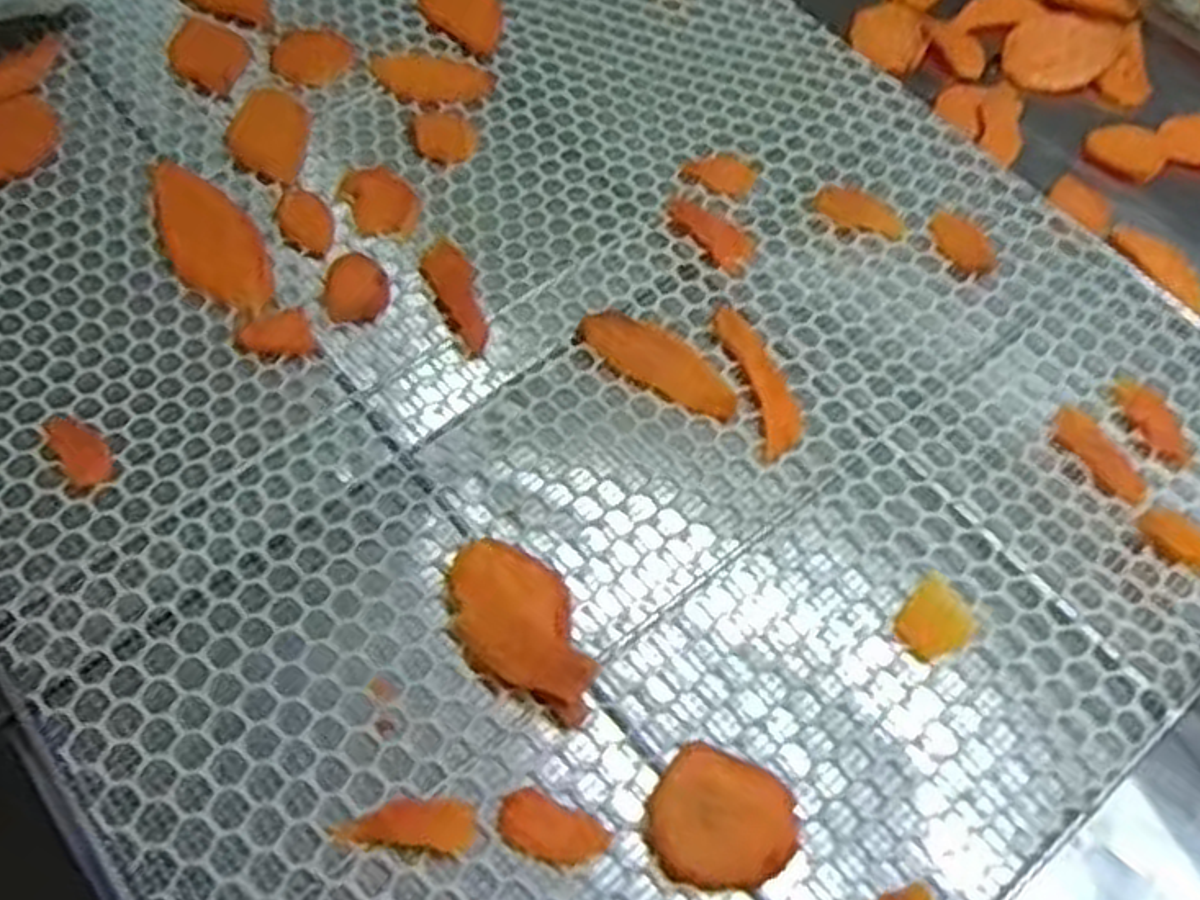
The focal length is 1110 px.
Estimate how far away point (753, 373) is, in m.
0.755
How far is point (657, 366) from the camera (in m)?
0.762
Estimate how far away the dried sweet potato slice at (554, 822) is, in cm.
59.6
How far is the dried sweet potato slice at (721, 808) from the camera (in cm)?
60.1
